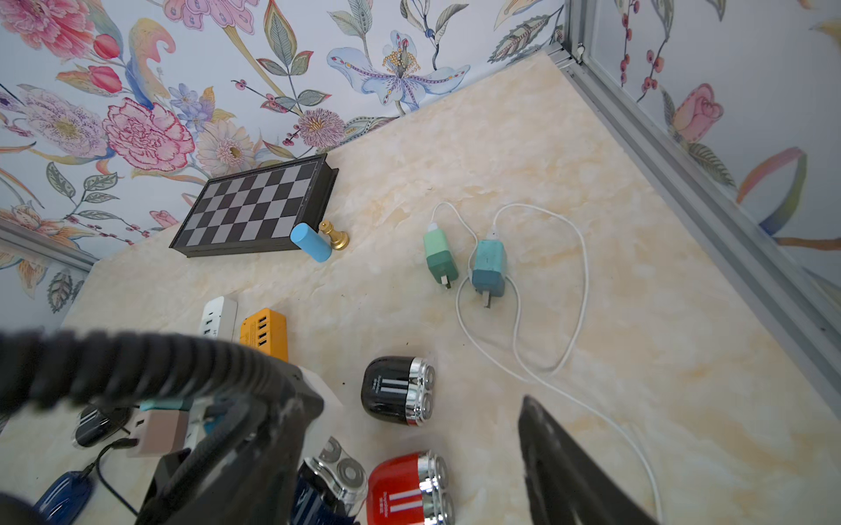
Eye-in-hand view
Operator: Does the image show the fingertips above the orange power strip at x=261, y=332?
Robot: no
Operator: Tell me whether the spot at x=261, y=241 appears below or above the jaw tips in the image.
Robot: above
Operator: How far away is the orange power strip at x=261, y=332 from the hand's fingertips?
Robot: 34.9 cm
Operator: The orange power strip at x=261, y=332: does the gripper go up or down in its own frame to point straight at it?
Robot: down
